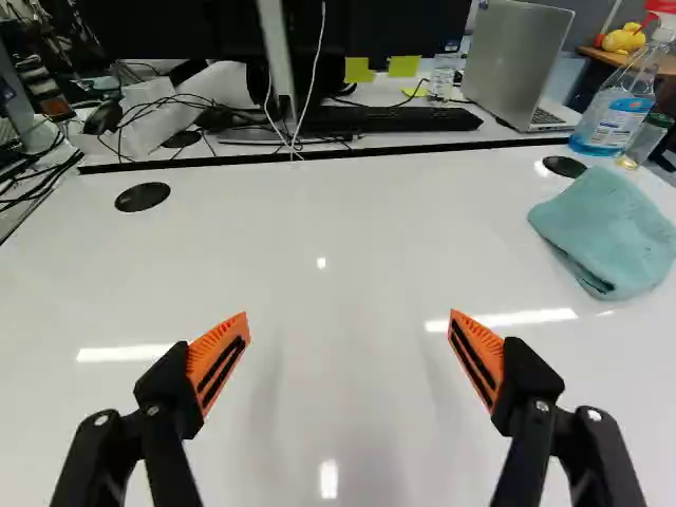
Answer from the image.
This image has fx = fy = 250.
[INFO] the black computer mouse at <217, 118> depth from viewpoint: 0.584 meters.
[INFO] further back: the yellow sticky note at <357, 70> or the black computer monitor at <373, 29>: The yellow sticky note.
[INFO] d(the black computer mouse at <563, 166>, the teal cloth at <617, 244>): 0.290 meters.
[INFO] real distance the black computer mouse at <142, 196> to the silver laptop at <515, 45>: 0.838 meters.
